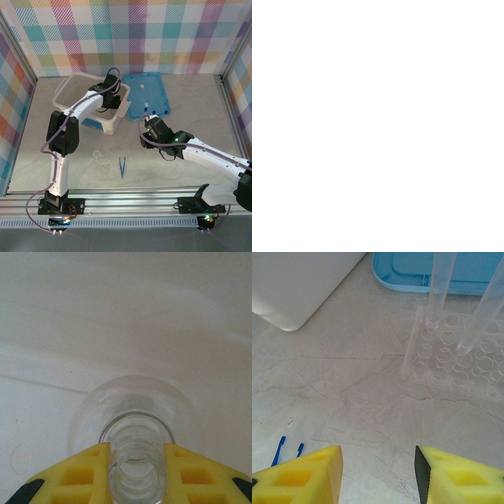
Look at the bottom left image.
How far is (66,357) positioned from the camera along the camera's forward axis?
6.46 inches

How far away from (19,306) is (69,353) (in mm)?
56

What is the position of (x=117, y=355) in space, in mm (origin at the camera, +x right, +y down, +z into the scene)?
(-6, -18, 165)

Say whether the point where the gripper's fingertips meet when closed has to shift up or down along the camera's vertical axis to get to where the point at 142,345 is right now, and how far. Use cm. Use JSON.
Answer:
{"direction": "up", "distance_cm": 6.1}

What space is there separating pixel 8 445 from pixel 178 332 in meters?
0.160

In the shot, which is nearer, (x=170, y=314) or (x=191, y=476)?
(x=191, y=476)

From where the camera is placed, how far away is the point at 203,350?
16.2cm

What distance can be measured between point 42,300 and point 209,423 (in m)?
0.165

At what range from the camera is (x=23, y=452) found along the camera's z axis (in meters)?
0.162

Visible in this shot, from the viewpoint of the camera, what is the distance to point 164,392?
15.9cm

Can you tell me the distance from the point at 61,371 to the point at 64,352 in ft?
0.049

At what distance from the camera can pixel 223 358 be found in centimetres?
16.1

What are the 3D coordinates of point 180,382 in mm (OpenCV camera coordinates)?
(44, 3, 162)

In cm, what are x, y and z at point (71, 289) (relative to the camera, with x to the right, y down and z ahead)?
(-4.4, -7.2, 16.8)

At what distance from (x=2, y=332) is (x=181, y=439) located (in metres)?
0.163

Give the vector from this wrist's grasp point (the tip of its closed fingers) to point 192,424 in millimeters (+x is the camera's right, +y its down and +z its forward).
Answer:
(47, 1, 65)

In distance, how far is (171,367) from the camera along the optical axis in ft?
0.536

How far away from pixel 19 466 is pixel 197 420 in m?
0.143

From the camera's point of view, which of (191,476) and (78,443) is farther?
(78,443)

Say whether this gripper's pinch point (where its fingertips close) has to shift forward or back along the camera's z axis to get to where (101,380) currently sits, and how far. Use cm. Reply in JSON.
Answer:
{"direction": "forward", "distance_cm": 7.1}

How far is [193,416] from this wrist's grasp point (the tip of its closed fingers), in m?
0.081

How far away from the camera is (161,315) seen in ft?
0.544

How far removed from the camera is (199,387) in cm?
16.1

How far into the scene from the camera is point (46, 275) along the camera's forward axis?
6.67 inches
